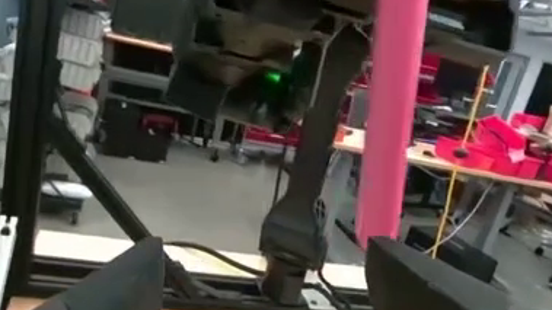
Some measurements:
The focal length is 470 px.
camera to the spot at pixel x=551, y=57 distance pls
I'd say 5.3 m.

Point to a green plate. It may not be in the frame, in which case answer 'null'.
null

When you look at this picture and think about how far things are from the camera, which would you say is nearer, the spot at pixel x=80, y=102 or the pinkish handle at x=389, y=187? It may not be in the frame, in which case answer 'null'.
The pinkish handle at x=389, y=187, it seems.

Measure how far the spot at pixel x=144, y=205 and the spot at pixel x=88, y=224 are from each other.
Around 0.5 m, point to point.

